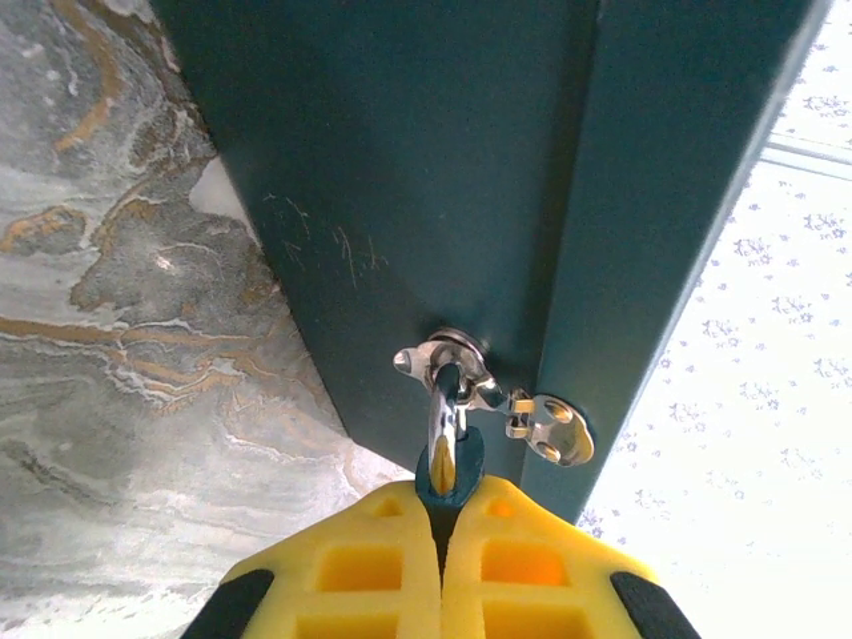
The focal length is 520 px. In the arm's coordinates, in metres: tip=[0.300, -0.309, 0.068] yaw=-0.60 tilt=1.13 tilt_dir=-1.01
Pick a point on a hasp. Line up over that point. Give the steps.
Hasp: pixel (538, 416)
Where the gripper would land: (218, 403)
Error right in the picture: about 0.020 m
Error up in the picture: about 0.011 m, after correcting for the viewing angle (in raw pixels, the point is below the landing spot)
Picture right, in the arm's axes = (cos(yaw), sin(yaw)) = (cos(-0.60), sin(-0.60)) = (0.825, -0.565)
Picture up, in the arm's axes = (-sin(yaw), cos(yaw)) = (0.565, 0.825)
Move = error right * picture right + error up * picture up = 0.020 * (0.825, -0.565) + 0.011 * (0.565, 0.825) = (0.023, -0.002) m
New position = tip + move = (0.300, -0.309) + (0.023, -0.002) = (0.323, -0.311) m
Length of the move = sqrt(0.023^2 + (-0.002)^2) = 0.023 m
Lined up already (within 0.02 m)? 0.023 >= 0.02, so no
